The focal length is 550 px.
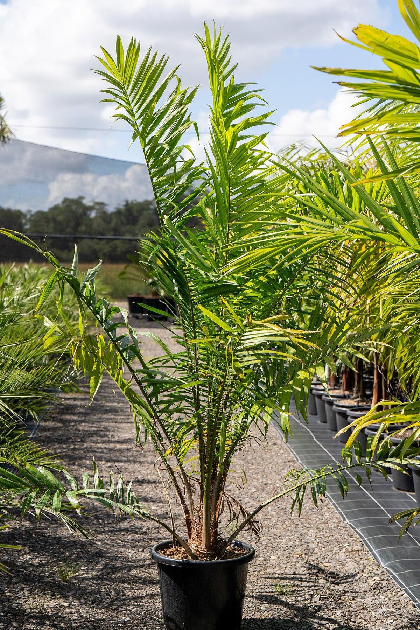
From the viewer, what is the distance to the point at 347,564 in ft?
7.09

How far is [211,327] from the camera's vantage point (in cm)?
167

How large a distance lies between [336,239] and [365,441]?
95.0 inches

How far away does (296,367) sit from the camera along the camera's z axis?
1.58m

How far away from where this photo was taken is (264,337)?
133cm

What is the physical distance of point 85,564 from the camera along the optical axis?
2135mm

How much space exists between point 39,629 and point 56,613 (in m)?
0.11

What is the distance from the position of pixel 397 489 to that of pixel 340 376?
79.7 inches

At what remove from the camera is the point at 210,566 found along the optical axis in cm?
157

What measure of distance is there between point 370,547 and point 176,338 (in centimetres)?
127

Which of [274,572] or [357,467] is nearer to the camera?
[274,572]

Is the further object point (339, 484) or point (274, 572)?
point (274, 572)

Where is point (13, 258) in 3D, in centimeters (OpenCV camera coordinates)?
(-380, -109, 1072)

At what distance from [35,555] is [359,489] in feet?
5.44

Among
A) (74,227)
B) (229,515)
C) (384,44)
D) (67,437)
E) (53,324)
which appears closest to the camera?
(384,44)

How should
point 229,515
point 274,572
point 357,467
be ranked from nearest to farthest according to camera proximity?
point 274,572 < point 229,515 < point 357,467

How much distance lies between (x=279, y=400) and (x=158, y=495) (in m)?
1.59

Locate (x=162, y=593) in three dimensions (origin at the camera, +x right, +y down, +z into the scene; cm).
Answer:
(-14, 83, 166)

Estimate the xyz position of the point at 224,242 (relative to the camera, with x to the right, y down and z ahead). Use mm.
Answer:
(43, -209, 1604)

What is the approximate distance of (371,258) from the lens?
2.11 m

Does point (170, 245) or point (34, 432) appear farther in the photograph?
point (34, 432)

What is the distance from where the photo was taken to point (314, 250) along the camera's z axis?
1.41m

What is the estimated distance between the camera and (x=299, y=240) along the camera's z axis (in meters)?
1.16
